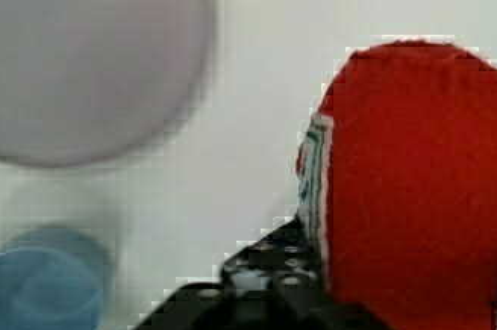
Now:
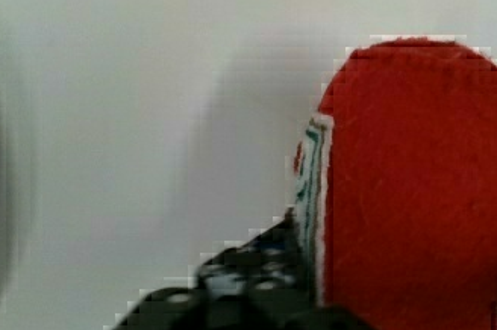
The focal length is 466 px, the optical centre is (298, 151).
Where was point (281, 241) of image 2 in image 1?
on the gripper
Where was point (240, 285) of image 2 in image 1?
on the gripper
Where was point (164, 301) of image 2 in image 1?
on the gripper
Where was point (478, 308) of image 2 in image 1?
moved
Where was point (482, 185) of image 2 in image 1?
moved
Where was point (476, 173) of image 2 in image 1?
moved
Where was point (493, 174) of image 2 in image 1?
moved
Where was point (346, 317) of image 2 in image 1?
on the gripper
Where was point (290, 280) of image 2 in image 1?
on the gripper
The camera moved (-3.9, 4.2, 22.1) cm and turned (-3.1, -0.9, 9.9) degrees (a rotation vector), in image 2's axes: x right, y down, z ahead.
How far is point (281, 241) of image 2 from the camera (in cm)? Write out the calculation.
Same point in image 1: it moves with the camera, so can't triangulate
Estimated depth ~ 13.9 cm
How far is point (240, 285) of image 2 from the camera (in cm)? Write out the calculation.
Same point in image 1: it moves with the camera, so can't triangulate
Estimated depth ~ 10.7 cm
